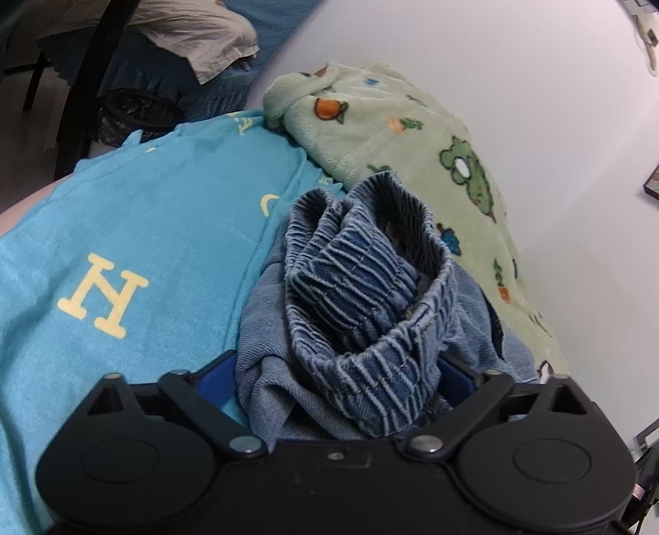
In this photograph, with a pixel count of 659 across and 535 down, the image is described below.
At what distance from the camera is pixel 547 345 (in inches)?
21.28

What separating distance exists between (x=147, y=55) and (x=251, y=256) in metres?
0.685

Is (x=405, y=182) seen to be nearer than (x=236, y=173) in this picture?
No

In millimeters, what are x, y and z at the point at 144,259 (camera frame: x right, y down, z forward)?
(-115, -13, 157)

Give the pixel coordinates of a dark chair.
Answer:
[82,74]

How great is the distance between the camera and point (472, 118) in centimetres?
91.0

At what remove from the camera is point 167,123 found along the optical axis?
0.556 m

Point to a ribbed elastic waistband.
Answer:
[363, 280]

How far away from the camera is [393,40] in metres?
0.790

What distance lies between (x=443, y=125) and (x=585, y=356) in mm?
769

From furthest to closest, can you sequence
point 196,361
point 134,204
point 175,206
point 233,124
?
point 233,124 → point 175,206 → point 134,204 → point 196,361

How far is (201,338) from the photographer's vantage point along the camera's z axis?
0.152m

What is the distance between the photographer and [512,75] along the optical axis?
2.588 feet

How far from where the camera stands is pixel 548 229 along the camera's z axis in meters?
1.080

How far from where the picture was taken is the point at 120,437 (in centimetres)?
5.2

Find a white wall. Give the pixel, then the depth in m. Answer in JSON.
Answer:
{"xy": [515, 62], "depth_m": 0.757}

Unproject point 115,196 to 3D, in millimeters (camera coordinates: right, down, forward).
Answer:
(-154, -59, 166)

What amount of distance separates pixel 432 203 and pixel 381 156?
11.6cm

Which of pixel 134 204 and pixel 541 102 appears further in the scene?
pixel 541 102

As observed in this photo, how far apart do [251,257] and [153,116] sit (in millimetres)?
630
